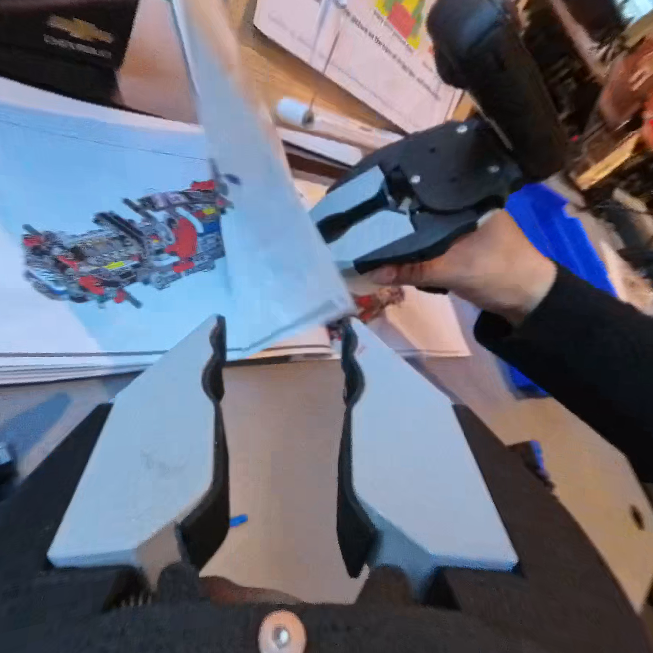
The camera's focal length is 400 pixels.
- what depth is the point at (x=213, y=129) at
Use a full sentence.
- The camera is separated from the point at (x=213, y=129) by 173 mm.
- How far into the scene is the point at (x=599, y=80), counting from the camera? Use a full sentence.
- The depth of the point at (x=599, y=80) is 3205 mm.
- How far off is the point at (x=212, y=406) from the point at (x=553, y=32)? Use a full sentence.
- As the crow flies, the point at (x=553, y=32) to the point at (x=212, y=406) is 4304 mm.
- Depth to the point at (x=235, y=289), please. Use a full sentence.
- From the look of it, the point at (x=235, y=289) is 253 mm from the camera.
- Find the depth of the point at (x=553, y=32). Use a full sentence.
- The distance from the camera to the point at (x=553, y=32) is 3405 mm.
